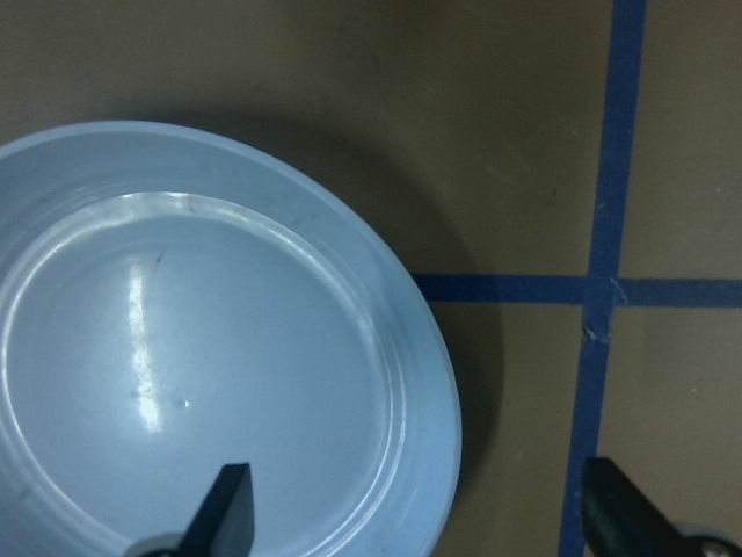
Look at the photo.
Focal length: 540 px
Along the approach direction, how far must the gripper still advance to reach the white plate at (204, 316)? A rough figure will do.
35 millimeters
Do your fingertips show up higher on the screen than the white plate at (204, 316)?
no
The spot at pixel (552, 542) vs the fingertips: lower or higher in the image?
lower
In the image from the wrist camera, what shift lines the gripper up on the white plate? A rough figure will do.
72 millimeters to the left, then 43 millimeters up
